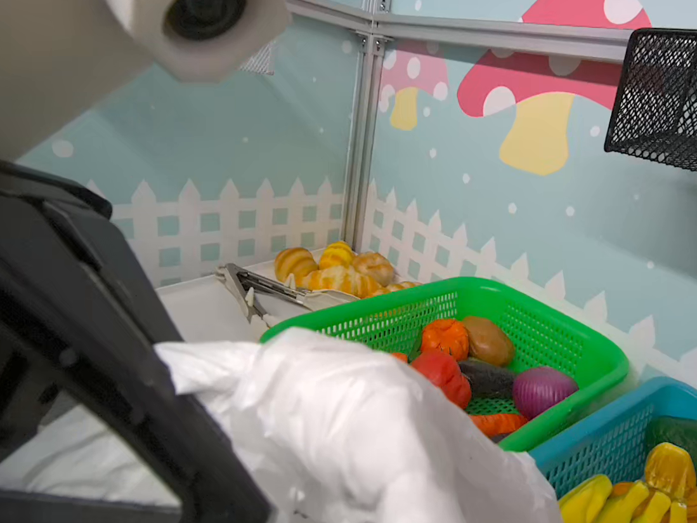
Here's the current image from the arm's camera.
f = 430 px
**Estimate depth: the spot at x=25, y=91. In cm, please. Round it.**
11 cm

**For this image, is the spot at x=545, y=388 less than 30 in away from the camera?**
yep

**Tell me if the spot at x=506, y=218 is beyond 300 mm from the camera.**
yep

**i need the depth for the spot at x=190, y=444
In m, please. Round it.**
0.09 m

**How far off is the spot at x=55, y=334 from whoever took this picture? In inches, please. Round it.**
4 in

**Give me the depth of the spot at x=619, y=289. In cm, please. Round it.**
47 cm

